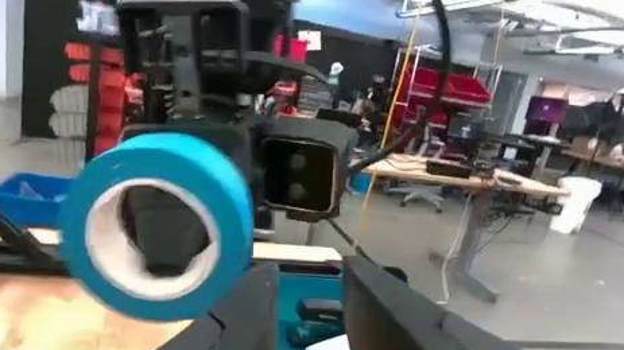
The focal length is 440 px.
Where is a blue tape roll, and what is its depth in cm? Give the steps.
Pixel: (173, 162)
Endpoints: (59, 227), (252, 227)
Apparent span = 252 - 59 = 193 px
True span ≈ 6.2 cm
Depth = focal length * true span / apparent span = 440 * 6.2 / 193 = 14.1 cm
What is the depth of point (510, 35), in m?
5.183
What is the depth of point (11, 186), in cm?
231.1
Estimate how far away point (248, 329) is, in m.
0.067
